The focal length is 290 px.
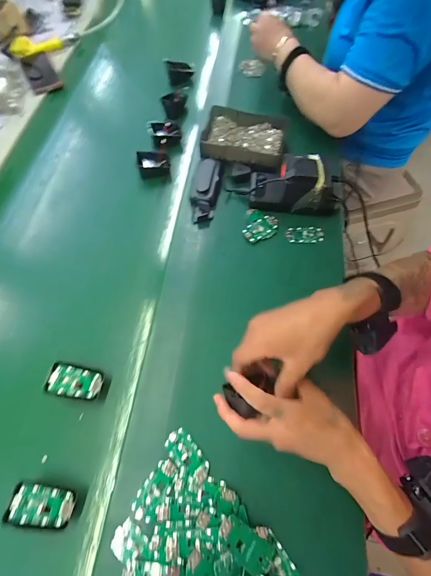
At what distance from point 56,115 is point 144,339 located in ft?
2.260

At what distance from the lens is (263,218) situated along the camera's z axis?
51.4cm

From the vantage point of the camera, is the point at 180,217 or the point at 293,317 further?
the point at 180,217

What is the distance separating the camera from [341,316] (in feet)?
1.013

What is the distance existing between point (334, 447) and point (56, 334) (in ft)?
1.904

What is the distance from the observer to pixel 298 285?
0.505 m

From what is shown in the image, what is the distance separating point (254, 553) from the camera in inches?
11.95

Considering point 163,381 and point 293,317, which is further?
point 163,381

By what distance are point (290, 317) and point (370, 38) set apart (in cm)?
53.5

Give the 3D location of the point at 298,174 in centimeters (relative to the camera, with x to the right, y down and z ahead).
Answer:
(13.4, -18.2, 46.1)

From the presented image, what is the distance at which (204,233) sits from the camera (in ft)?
1.680

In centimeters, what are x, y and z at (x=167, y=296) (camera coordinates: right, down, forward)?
(-8.7, 1.5, 52.2)

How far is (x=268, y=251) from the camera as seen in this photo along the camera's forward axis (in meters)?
0.487

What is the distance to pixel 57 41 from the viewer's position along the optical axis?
0.810m

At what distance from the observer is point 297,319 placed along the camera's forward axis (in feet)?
1.019

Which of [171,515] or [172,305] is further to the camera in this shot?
[172,305]

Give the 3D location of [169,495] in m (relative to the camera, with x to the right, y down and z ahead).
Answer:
(-0.054, 0.245, 0.339)

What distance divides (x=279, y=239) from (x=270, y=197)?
2.99 inches

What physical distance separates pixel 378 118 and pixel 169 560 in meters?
0.823

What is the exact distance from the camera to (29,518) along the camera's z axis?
1.042 feet

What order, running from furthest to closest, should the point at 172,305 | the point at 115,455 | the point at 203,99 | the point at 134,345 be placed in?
1. the point at 203,99
2. the point at 172,305
3. the point at 134,345
4. the point at 115,455

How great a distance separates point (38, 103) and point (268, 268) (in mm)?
706

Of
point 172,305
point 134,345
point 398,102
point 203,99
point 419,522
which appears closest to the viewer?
point 419,522
